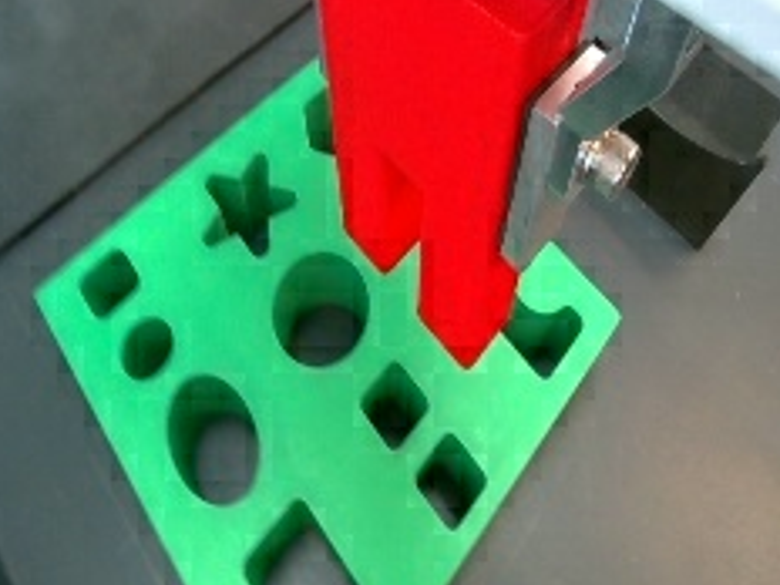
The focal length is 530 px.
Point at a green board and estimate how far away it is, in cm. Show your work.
Location: (200, 310)
Edge pixels: (104, 237), (484, 526)
Size in the image = √((484 − 104)² + (526 − 237)²) = 477 px
Real size ≈ 23.8 cm
Distance from the camera = focal length × real size / size in the image = 530 × 23.8 / 477 = 26.4 cm
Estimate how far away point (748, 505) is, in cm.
30.4
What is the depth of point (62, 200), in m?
0.36
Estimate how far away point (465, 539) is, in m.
0.24
